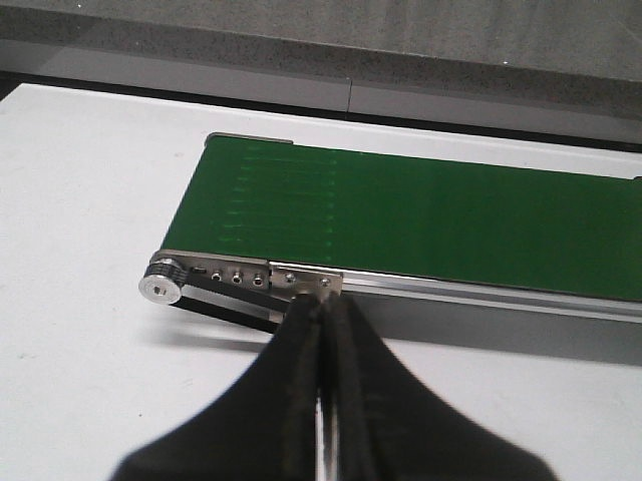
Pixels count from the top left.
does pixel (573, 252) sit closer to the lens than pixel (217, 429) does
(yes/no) No
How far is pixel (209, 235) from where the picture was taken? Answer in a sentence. Looking through the camera, pixel (209, 235) is about 35.0 centimetres away.
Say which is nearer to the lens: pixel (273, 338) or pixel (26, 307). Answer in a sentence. In the depth comparison of pixel (273, 338) and pixel (26, 307), the closer one is pixel (273, 338).
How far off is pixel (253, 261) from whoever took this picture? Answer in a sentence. In this image, the depth of pixel (253, 261) is roughly 33.4 centimetres.
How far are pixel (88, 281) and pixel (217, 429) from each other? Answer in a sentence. The direct distance between pixel (88, 281) and pixel (217, 429) works out to 37.9 centimetres.
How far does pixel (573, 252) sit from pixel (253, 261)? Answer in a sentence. Pixel (573, 252) lies at a distance from pixel (253, 261) of about 23.9 centimetres.
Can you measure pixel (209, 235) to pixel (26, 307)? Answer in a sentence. The distance separating pixel (209, 235) and pixel (26, 307) is roughly 15.5 centimetres.
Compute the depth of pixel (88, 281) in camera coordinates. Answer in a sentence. The camera depth at pixel (88, 281) is 39.9 centimetres.
